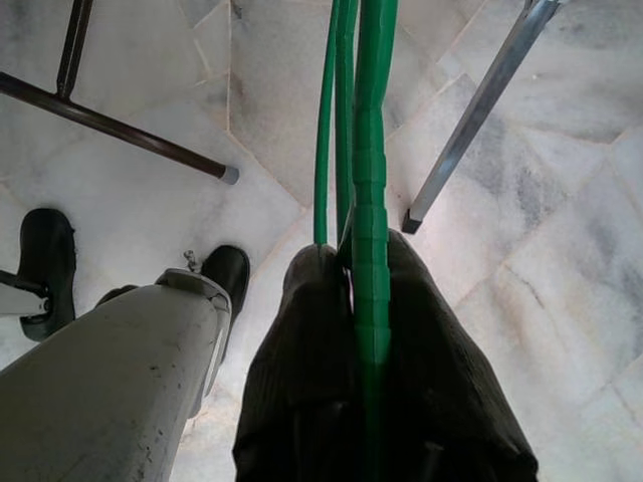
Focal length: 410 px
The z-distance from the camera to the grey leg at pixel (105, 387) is 0.142 m.
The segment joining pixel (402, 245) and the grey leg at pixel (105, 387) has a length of 0.121 m.
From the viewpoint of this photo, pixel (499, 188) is 0.630 m away.
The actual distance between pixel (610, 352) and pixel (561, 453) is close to 0.189 m.
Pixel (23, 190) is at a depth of 0.594 m.
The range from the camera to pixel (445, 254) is 0.633 m.
